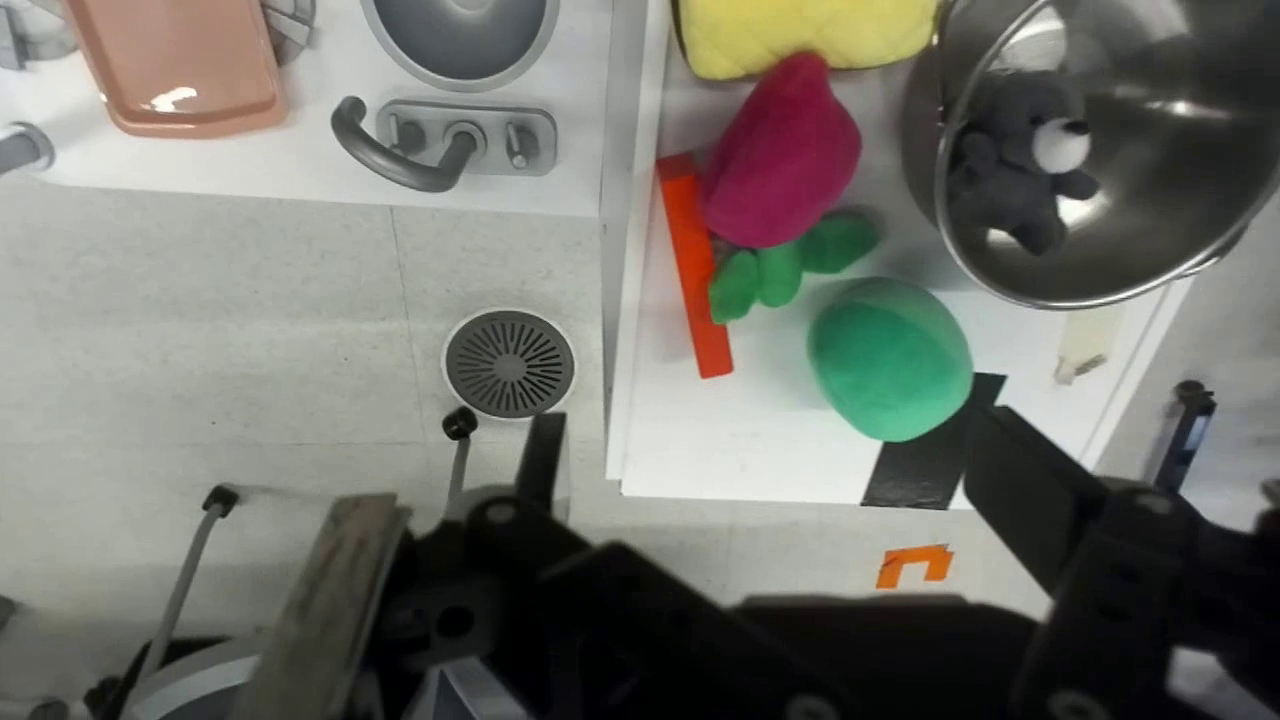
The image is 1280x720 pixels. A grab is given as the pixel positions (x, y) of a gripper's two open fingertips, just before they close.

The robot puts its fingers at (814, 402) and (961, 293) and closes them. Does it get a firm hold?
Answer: Yes

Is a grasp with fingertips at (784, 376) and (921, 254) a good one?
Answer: No

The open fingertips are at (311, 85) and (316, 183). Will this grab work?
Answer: No

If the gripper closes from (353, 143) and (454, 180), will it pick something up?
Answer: No

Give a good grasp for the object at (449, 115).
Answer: [[382, 98], [384, 197]]

